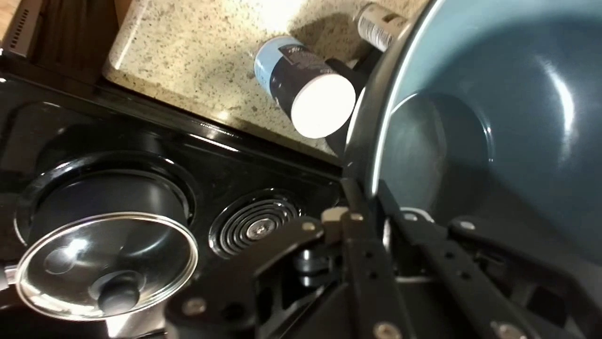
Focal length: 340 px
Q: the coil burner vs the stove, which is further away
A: the coil burner
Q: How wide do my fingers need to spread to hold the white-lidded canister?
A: ~79 mm
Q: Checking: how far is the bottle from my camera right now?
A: ~481 mm
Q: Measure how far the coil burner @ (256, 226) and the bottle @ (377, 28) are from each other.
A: ~379 mm
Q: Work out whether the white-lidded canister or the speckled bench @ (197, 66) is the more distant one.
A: the speckled bench
